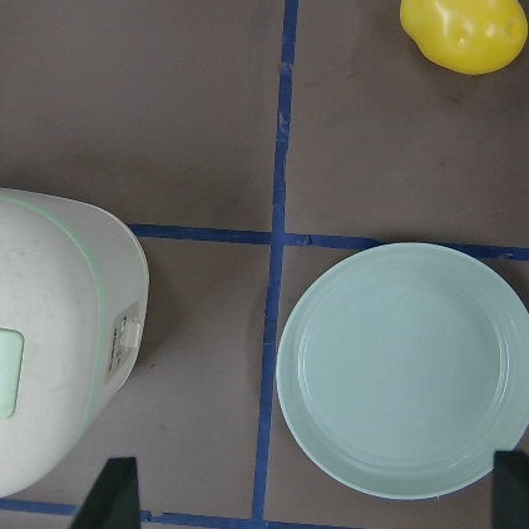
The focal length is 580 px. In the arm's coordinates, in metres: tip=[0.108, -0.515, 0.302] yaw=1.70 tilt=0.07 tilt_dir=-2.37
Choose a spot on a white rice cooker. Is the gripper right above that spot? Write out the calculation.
White rice cooker: at (5, 293)
Going straight down, the gripper lands at: (302, 319)
Gap right in the picture ≈ -0.145 m
Gap up in the picture ≈ 0.039 m
Picture right, in the arm's axes = (cos(yaw), sin(yaw)) = (cos(1.70), sin(1.70)) = (-0.129, 0.992)
Picture up, in the arm's axes = (-sin(yaw), cos(yaw)) = (-0.992, -0.129)
Move = gap right × picture right + gap up × picture up = -0.145 × (-0.129, 0.992) + 0.039 × (-0.992, -0.129) = (-0.020, -0.149) m
New position = tip + move = (0.108, -0.515) + (-0.020, -0.149) = (0.088, -0.664) m
Length of the move = √((-0.020)² + (-0.149)²) = 0.150 m
Lined up (within 0.02 m)? 0.150 ≥ 0.02, so no
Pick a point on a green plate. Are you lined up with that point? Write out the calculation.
Green plate: at (409, 359)
Going straight down, the gripper lands at: (302, 319)
Gap right in the picture ≈ 0.084 m
Gap up in the picture ≈ -0.035 m
Picture right, in the arm's axes = (cos(yaw), sin(yaw)) = (cos(1.70), sin(1.70)) = (-0.129, 0.992)
Picture up, in the arm's axes = (-sin(yaw), cos(yaw)) = (-0.992, -0.129)
Move = gap right × picture right + gap up × picture up = 0.084 × (-0.129, 0.992) + (-0.035) × (-0.992, -0.129) = (0.024, 0.088) m
New position = tip + move = (0.108, -0.515) + (0.024, 0.088) = (0.132, -0.427) m
Length of the move = √(0.024² + 0.088²) = 0.091 m
Lined up (within 0.02 m)? 0.091 ≥ 0.02, so no
